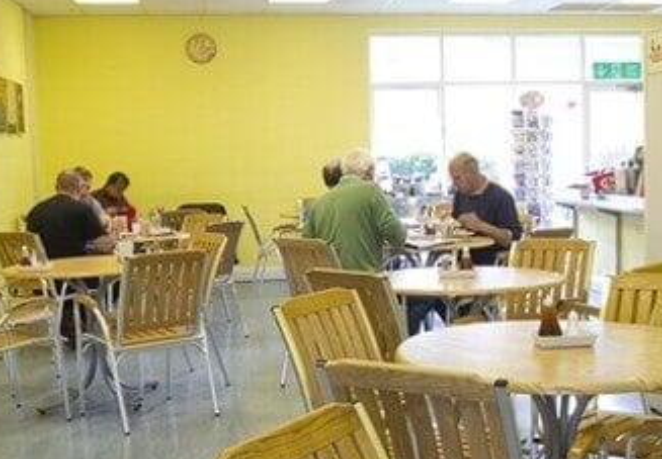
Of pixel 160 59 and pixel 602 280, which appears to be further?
pixel 160 59

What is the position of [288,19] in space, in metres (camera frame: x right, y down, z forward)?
(-0.45, -2.31, 11.31)

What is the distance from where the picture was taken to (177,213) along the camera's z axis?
9.62 meters

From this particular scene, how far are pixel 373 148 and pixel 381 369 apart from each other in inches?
388

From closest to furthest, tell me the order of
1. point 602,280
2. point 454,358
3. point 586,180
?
point 454,358 → point 602,280 → point 586,180

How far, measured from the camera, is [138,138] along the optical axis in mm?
11240

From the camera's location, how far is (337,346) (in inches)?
113

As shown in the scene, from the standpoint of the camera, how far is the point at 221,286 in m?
7.89

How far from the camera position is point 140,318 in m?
5.03

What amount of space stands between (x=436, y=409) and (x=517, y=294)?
262 centimetres

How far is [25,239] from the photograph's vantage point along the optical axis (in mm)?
6147

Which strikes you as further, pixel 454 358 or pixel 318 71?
pixel 318 71

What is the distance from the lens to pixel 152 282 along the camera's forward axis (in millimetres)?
4963

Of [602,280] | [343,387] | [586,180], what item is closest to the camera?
[343,387]

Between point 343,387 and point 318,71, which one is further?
point 318,71

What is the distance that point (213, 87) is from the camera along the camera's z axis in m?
11.3

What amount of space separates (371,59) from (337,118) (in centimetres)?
79

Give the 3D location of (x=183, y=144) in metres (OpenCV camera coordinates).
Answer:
(-1.60, -0.92, 11.28)

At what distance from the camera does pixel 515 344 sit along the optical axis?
2.85 metres

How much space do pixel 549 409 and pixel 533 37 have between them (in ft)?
31.8

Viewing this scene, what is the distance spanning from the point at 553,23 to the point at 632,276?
8.92 metres

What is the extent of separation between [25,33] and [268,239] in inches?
128

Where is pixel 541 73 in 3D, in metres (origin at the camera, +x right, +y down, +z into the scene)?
(2.51, -1.85, 11.92)
